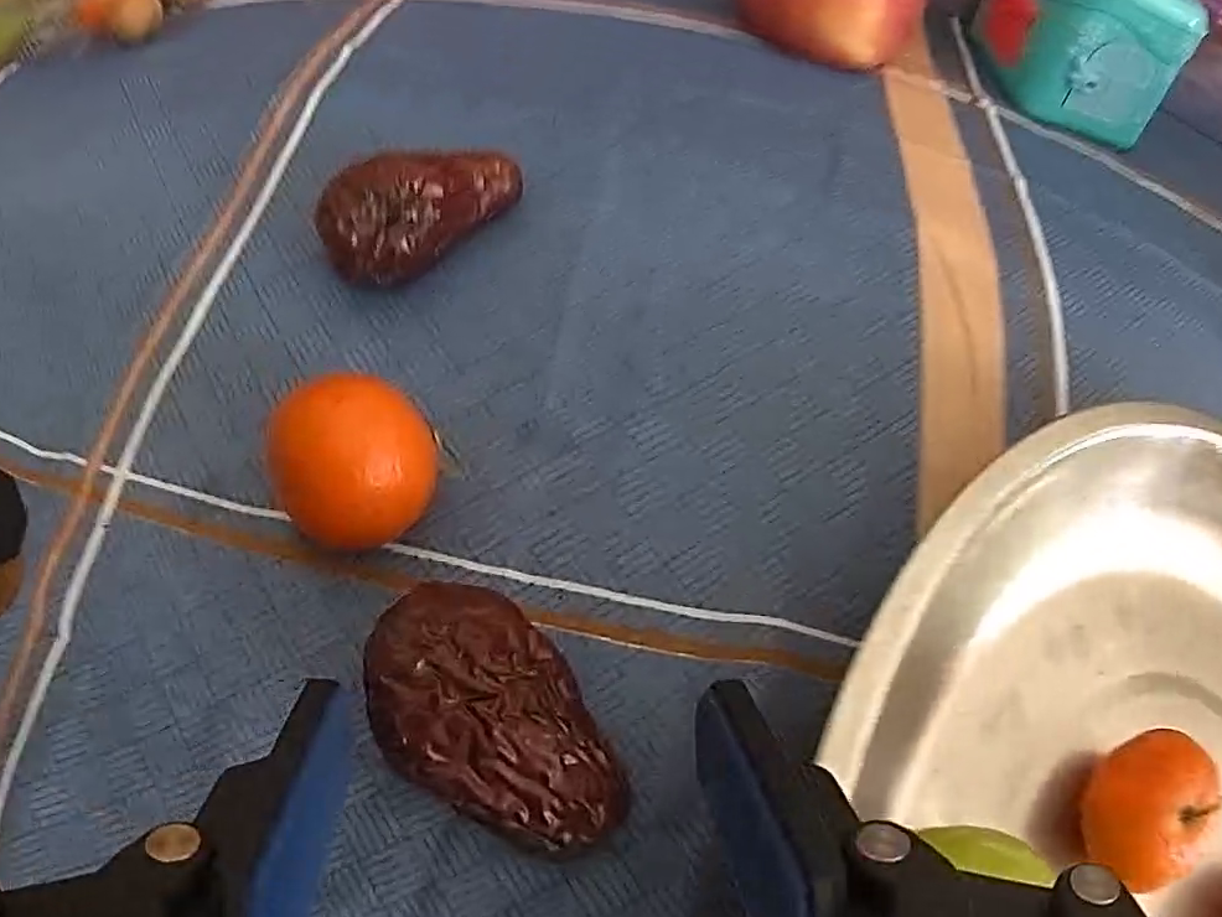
width of the tangerine: 3.4 cm
the tangerine-the green fruit closer to camera: the green fruit
the wrinkled dark date camera distance: 12.2 cm
the teal box observed depth: 18.1 cm
lens-to-silver plate distance: 15.0 cm
